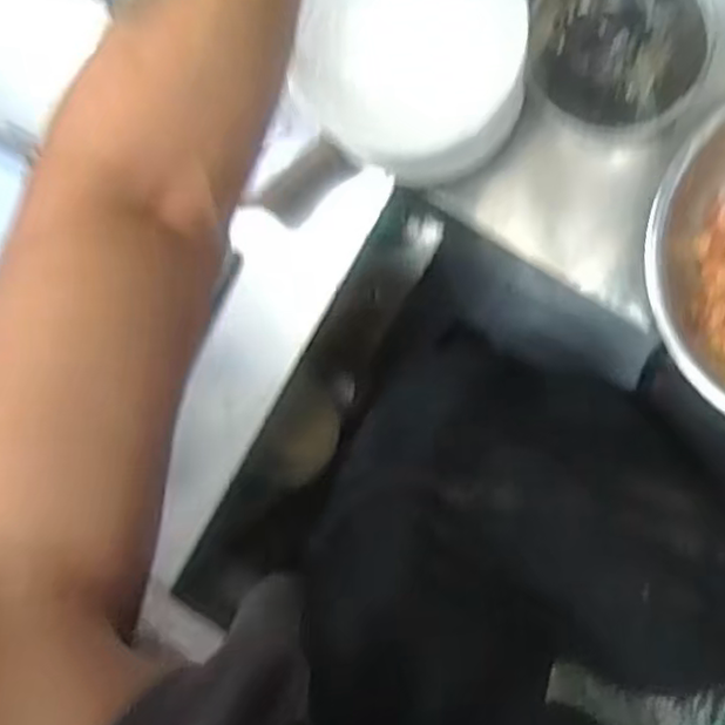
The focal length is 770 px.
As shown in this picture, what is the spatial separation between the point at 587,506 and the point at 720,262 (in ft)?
1.228

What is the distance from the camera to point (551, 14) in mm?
621

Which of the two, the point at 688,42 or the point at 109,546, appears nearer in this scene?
the point at 109,546

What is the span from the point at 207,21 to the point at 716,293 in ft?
1.671

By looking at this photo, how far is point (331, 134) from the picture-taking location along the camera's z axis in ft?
2.176

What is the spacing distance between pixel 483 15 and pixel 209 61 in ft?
0.995

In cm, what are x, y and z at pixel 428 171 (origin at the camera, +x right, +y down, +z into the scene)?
(6.6, -18.2, 72.1)

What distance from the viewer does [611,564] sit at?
1.155 ft

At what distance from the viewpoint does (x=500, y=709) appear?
24.9 cm

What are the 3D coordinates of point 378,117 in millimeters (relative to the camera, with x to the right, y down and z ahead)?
(16, -207, 644)

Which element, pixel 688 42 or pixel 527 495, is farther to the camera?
pixel 688 42

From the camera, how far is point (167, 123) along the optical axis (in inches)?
13.82

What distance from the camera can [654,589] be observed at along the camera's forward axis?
0.338 meters

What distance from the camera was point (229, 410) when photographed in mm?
803

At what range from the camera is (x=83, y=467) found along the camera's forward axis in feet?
0.787

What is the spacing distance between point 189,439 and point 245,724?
1.929 feet

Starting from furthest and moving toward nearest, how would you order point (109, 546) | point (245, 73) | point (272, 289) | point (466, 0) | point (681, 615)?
point (272, 289), point (466, 0), point (245, 73), point (681, 615), point (109, 546)

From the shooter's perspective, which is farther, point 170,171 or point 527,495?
point 527,495

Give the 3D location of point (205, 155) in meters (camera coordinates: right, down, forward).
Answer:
(-0.069, -0.096, 0.363)

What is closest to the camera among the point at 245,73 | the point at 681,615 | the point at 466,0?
the point at 681,615

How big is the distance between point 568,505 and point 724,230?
0.396 metres

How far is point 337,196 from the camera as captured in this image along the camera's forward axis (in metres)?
0.845

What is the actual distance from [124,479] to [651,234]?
51.7cm
